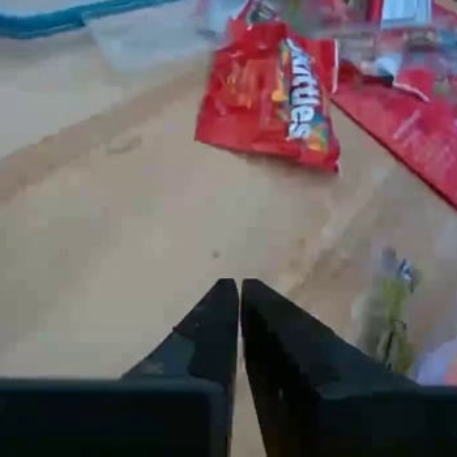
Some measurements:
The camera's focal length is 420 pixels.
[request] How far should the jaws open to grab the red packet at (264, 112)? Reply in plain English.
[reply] Measured across, the red packet at (264, 112) comes to 2.5 inches.
